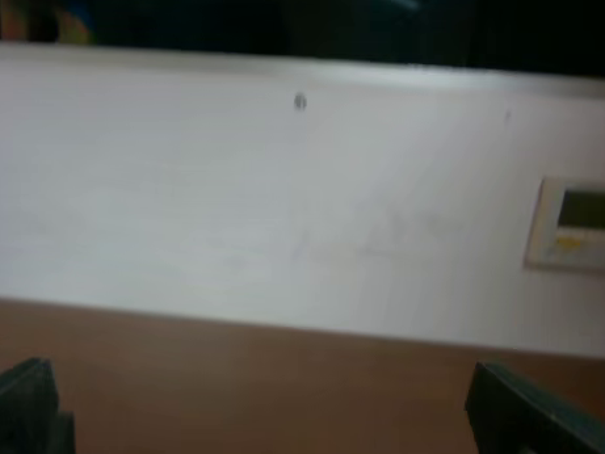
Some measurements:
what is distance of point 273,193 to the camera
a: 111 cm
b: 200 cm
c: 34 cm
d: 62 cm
d
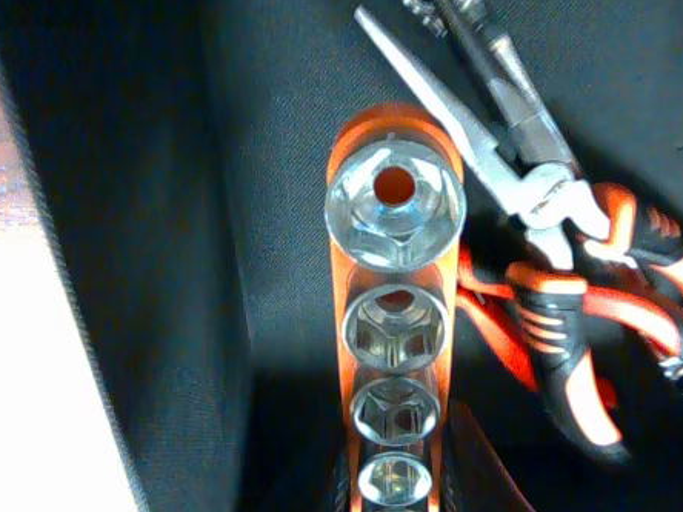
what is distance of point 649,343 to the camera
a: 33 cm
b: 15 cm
b
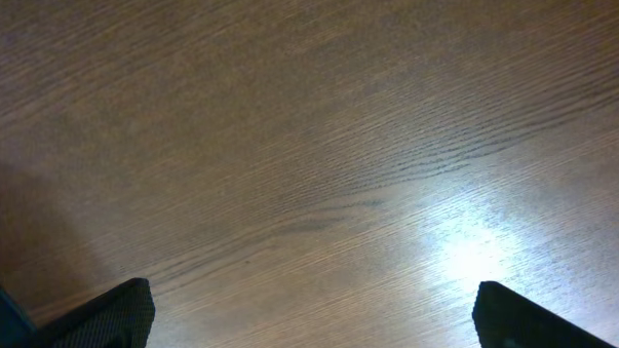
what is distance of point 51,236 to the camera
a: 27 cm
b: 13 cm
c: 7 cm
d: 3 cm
a
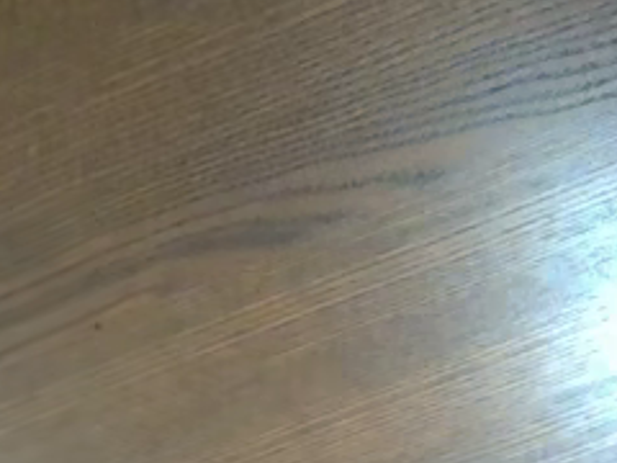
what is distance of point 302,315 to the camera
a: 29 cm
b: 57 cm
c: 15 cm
a
